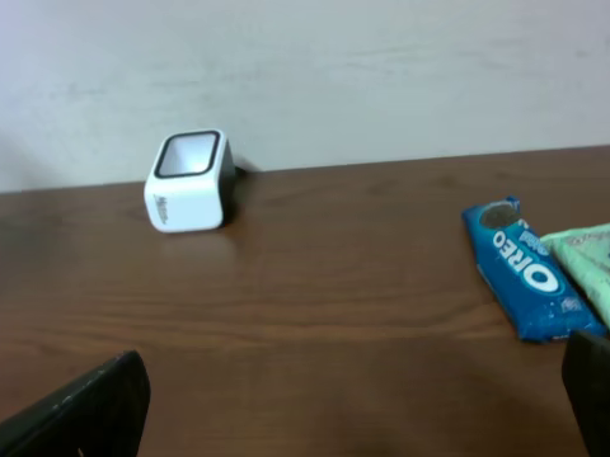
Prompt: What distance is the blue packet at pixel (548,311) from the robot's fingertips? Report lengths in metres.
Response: 0.248 metres

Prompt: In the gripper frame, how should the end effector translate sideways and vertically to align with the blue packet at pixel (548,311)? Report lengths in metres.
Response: right by 0.145 metres; down by 0.106 metres

